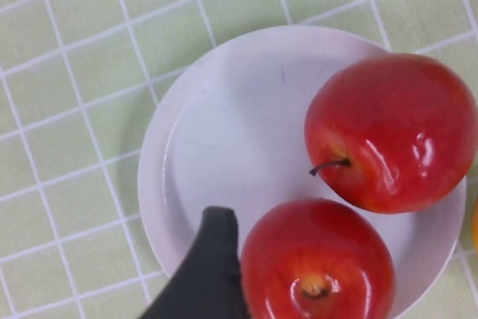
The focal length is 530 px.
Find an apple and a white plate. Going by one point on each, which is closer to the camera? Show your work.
Apple: at (392, 123), depth ≈ 23.6 cm
White plate: at (222, 145), depth ≈ 33.0 cm
Compare the depths: 23.6 < 33.0
Closer: apple
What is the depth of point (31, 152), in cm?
36.1
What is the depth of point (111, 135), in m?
0.349
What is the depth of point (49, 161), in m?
0.358
